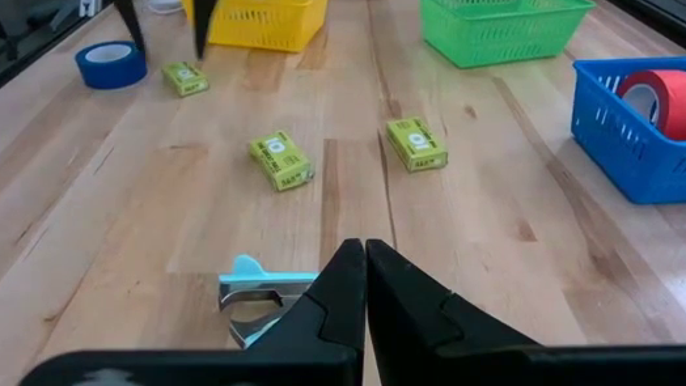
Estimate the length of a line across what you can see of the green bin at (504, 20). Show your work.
Real size ≈ 16.0 cm
Edges: (422, 28), (584, 14)
Size in pixels = √((584 - 422)² + (28 - 14)²) = 163 px
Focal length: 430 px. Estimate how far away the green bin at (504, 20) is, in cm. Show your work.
Depth = focal length · real size / size in pixels = 430 · 16.0 / 163 = 42.2 cm
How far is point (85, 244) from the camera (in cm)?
25.7
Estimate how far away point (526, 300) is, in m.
0.224
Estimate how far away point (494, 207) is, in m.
0.280
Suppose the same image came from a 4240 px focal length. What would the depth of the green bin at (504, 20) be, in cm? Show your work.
Depth = focal length · real size / size in pixels = 4240 · 16.0 / 163 = 416.2 cm
